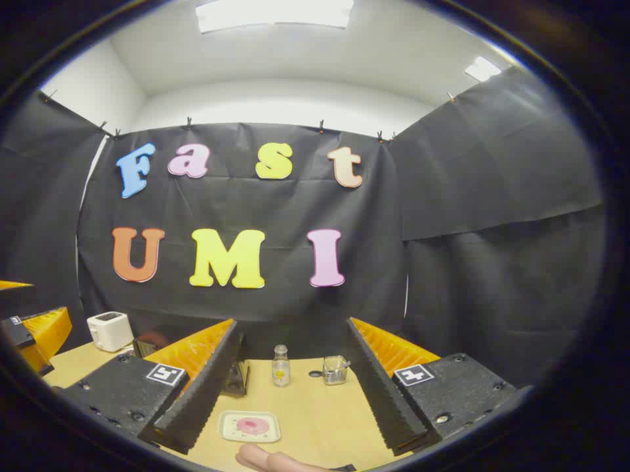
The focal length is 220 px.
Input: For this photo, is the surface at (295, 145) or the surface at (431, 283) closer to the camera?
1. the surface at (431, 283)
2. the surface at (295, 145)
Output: 1. the surface at (431, 283)
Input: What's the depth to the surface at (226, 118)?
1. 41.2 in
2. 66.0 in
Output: 1. 41.2 in
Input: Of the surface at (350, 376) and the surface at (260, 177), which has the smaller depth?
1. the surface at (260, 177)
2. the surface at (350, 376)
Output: 2. the surface at (350, 376)
